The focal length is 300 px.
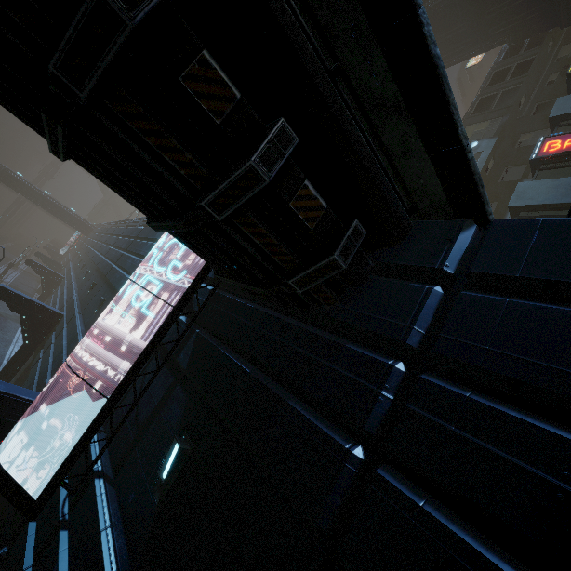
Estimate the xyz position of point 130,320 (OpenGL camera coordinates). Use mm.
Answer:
(-4282, -972, -8243)

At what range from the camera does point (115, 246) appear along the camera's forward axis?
69.5ft

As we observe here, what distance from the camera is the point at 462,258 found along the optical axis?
3.32m

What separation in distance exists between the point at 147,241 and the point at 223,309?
11935mm

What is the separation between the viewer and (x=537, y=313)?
246cm

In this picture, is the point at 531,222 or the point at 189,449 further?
the point at 189,449

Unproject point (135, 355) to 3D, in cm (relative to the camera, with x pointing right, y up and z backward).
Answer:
(-408, -191, -808)

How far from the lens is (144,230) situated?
17.0 metres

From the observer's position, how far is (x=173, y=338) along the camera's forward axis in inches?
263

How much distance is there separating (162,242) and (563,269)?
43.4 feet

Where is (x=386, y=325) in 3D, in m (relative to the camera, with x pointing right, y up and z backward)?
(1.13, -0.45, -3.33)

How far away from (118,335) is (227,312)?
420cm

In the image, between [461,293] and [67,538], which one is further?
[67,538]

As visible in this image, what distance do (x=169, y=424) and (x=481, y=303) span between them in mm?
5179

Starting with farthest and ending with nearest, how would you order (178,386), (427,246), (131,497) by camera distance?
(178,386)
(131,497)
(427,246)

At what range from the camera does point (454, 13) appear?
22.8 metres

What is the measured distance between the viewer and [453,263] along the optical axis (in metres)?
3.29

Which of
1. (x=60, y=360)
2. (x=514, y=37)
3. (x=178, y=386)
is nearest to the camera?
(x=178, y=386)

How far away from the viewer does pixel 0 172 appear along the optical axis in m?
41.1

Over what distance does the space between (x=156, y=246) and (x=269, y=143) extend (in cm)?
1147

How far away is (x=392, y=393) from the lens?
2.93 meters

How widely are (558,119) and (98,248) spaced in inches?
1336

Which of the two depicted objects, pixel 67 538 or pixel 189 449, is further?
pixel 67 538
